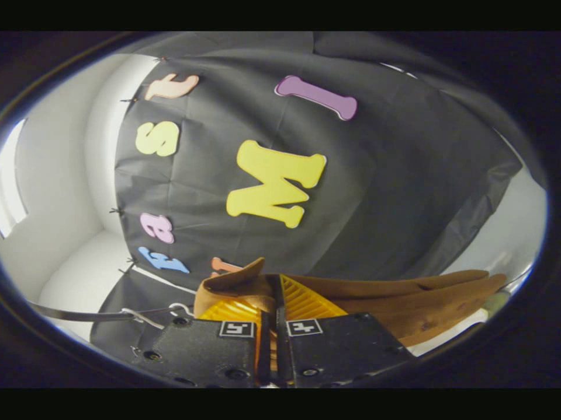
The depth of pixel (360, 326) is 0.062 m.
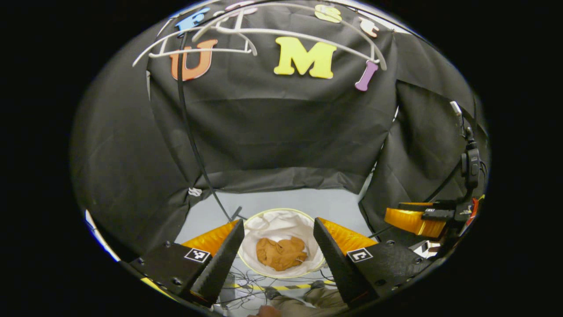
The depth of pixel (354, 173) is 0.999 m.
